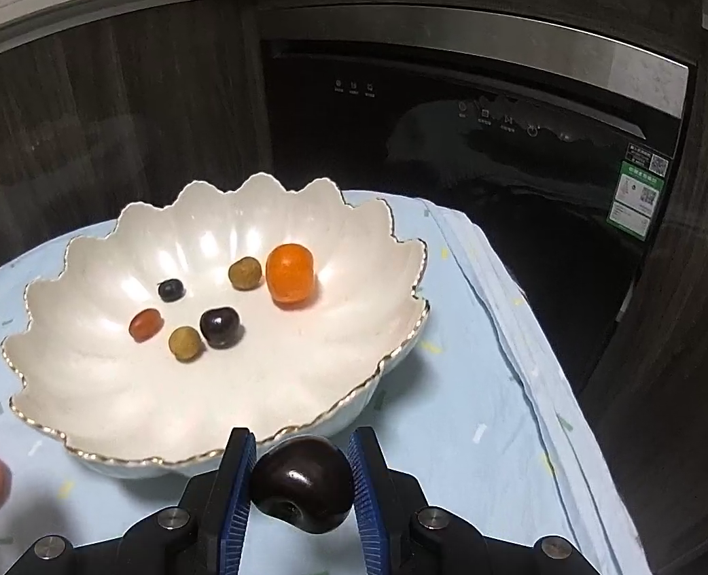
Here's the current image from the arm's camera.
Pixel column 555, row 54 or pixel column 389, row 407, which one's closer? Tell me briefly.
Closer: pixel column 389, row 407

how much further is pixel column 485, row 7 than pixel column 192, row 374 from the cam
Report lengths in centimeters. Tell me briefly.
Looks like 7.4 centimeters.

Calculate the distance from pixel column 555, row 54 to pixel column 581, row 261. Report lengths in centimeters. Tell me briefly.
Approximately 21.1 centimeters.

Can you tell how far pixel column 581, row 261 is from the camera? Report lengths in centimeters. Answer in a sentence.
Pixel column 581, row 261 sits about 40.0 centimeters away.

